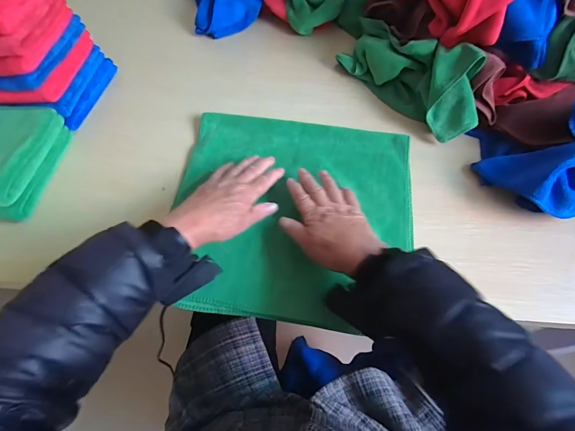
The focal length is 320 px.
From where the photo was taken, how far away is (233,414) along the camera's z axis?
1.356 feet

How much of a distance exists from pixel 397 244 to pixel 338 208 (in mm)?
97

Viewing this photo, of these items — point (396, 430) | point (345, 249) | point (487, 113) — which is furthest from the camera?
point (487, 113)

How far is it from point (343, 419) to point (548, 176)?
40.8cm

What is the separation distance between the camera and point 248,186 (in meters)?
0.419

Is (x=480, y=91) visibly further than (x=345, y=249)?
Yes

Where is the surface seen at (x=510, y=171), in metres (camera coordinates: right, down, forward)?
(0.314, -0.062, 0.457)

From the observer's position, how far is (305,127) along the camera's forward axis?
0.536 m

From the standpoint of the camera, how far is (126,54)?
629 mm

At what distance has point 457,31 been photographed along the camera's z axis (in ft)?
1.630

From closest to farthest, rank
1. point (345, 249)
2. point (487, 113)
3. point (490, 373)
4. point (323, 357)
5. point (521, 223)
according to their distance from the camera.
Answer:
point (490, 373), point (345, 249), point (521, 223), point (487, 113), point (323, 357)

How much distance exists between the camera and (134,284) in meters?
0.294

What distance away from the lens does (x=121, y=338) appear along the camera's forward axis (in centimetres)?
30.6

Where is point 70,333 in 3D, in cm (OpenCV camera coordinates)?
(-17.3, 9.4, 25.9)

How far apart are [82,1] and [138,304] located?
76.5 cm

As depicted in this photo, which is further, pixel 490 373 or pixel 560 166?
pixel 560 166

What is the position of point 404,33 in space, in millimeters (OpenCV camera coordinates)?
(208, -324, 576)

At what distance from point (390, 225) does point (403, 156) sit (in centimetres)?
13.0

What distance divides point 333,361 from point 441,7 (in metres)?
0.666

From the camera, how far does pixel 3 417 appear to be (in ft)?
0.728

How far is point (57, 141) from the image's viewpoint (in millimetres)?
500

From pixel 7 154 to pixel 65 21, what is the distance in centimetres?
24.8

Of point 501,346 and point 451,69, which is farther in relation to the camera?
point 451,69
